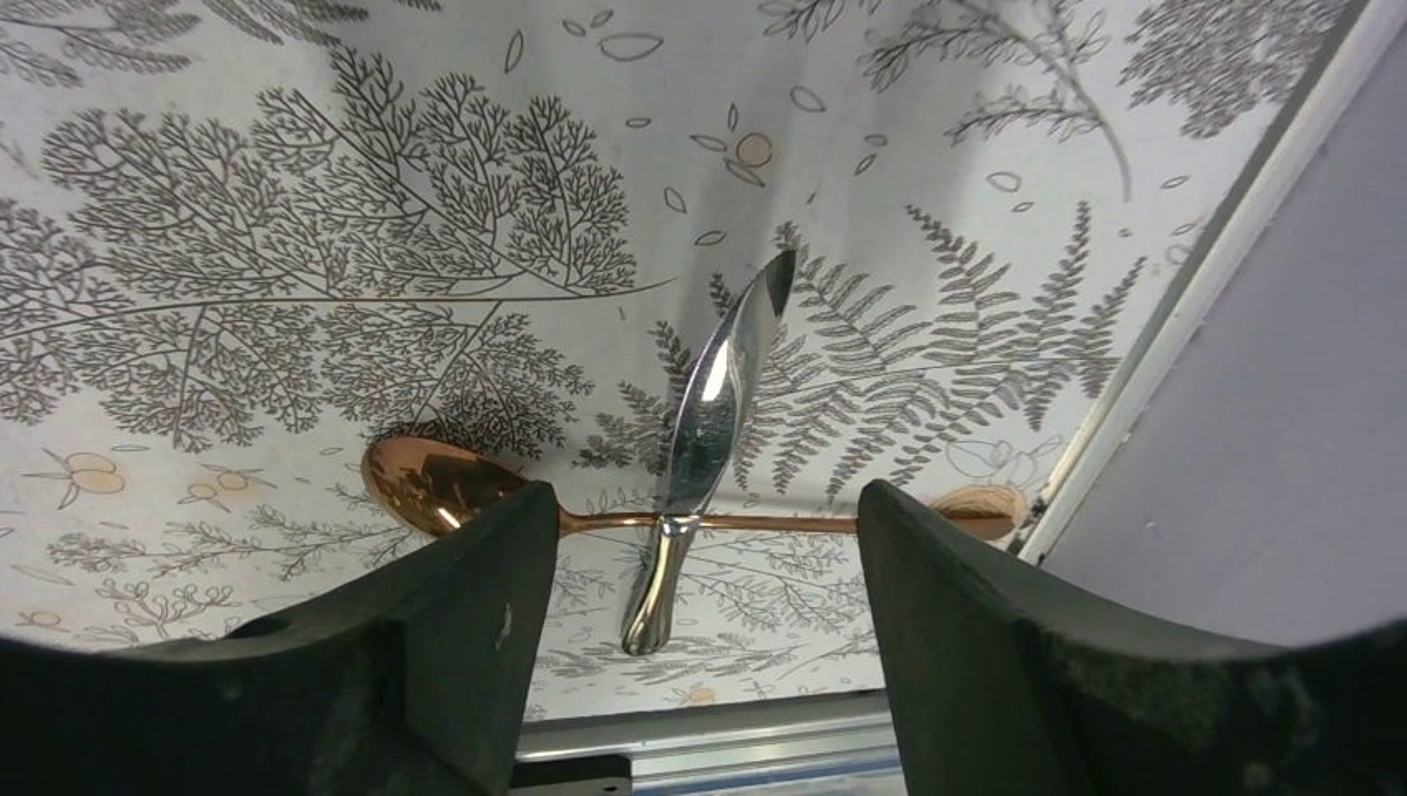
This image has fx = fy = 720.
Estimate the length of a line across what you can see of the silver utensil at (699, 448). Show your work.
Real size: about 1.7 cm
Edges: (672, 439), (728, 459)
Size in the image = sqrt((728 - 672)^2 + (459 - 439)^2) = 59 px
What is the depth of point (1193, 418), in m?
0.258
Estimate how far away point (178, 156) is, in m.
0.131
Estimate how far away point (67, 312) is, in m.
0.148
